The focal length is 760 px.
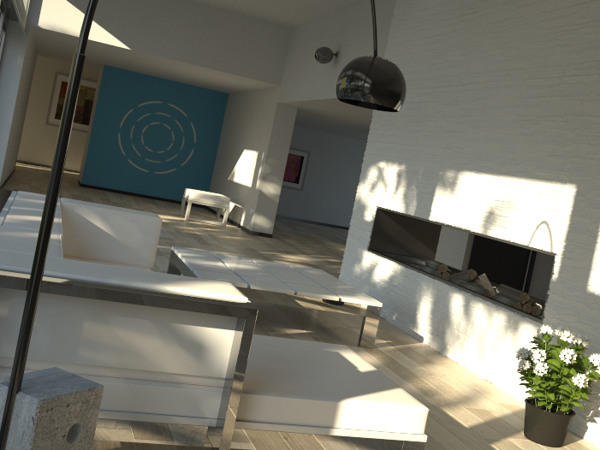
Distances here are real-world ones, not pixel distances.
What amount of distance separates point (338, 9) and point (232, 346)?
24.3ft

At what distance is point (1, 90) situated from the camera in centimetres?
982

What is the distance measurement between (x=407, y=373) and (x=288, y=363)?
6.43 ft

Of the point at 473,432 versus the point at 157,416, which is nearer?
the point at 157,416

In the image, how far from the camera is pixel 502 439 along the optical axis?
3614 millimetres

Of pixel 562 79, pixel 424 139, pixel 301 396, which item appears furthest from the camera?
pixel 424 139

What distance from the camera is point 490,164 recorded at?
16.7ft

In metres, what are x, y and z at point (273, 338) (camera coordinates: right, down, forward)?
(-0.11, 0.46, 3.10)

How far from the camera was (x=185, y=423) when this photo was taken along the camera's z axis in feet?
7.47

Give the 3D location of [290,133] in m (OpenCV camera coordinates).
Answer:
(-0.14, -1.35, 11.07)

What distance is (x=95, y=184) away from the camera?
13.7 meters

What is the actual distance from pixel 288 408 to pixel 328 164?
45.5 feet

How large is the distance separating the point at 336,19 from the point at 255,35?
6.44 ft

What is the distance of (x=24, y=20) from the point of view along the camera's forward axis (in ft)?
30.6

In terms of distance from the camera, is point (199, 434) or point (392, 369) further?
point (392, 369)

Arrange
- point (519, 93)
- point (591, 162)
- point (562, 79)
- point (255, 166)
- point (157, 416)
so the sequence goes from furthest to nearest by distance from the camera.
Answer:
point (255, 166) > point (519, 93) > point (562, 79) > point (591, 162) > point (157, 416)

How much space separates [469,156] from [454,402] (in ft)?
6.42

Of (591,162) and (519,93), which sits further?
(519,93)

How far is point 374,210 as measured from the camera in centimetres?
676

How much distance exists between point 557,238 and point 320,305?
1527 mm

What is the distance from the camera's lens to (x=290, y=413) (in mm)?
2384

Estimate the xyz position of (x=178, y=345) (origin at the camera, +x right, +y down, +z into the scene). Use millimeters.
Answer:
(-352, 349, 2239)

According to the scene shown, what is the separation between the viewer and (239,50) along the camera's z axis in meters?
10.7
